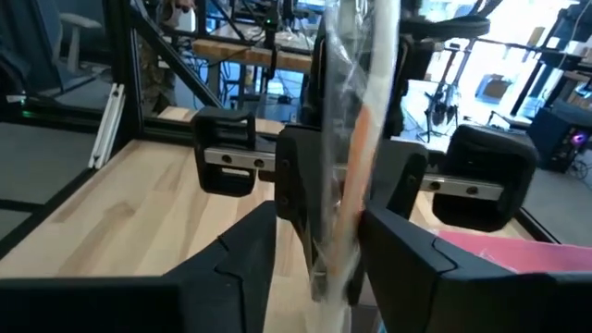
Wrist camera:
Question: Find the distance between the spot at <227, 54> and the camera. [millimetres]
Answer: roughly 1475 mm

Question: What's the z-distance of the spot at <400, 74> from the camera (millimetres)?
Answer: roughly 158 mm

Question: For this image, is the spot at <356, 283> less than 200 mm away from the camera? Reply YES or NO.
Answer: YES

Question: What's the distance from my viewpoint to the spot at <162, 183> (millimetres)?
Answer: roughly 476 mm

